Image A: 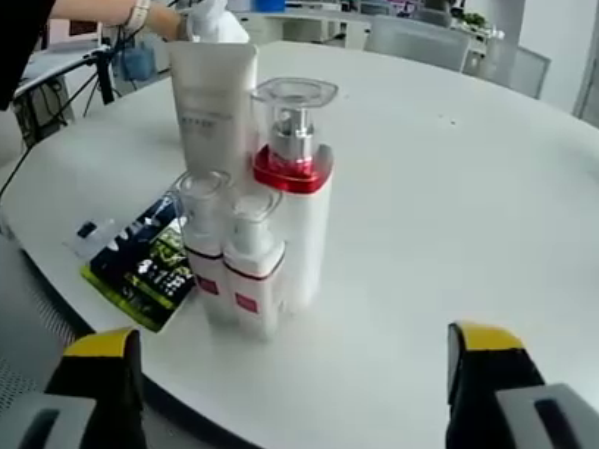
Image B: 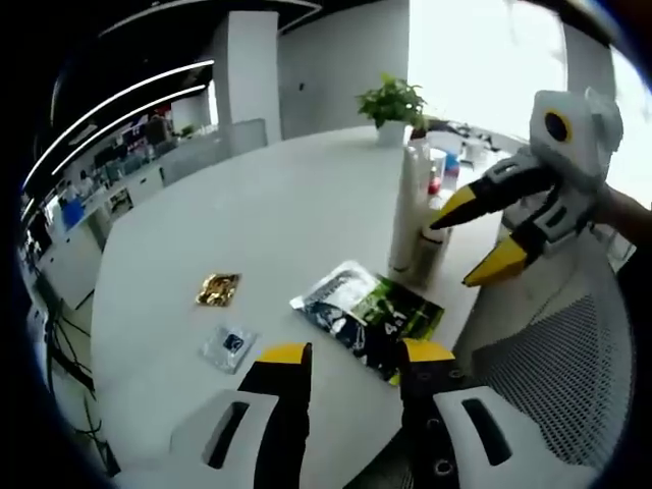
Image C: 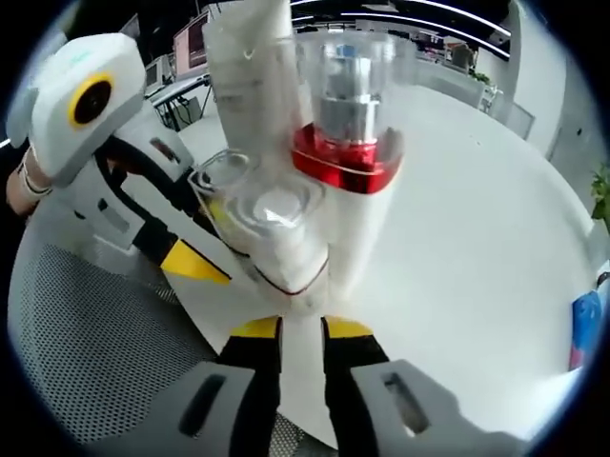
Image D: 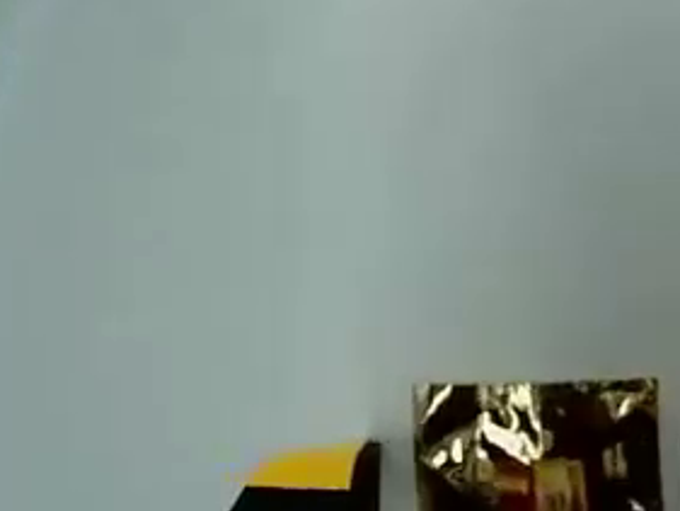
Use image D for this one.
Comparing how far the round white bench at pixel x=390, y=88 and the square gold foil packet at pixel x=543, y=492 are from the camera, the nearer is the square gold foil packet.
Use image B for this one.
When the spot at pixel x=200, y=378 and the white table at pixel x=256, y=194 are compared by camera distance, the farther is the white table at pixel x=256, y=194.
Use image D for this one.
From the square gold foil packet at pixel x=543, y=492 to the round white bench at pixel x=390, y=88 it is 12 cm.
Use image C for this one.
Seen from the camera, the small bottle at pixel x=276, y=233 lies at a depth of 6 cm.
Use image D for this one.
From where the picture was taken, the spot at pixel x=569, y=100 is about 13 cm away.
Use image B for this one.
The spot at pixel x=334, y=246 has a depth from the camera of 35 cm.
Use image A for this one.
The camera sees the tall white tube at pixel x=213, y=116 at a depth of 15 cm.
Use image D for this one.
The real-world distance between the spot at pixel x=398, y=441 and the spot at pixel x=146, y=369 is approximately 9 cm.
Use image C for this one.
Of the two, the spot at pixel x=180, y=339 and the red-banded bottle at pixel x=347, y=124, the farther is the spot at pixel x=180, y=339.
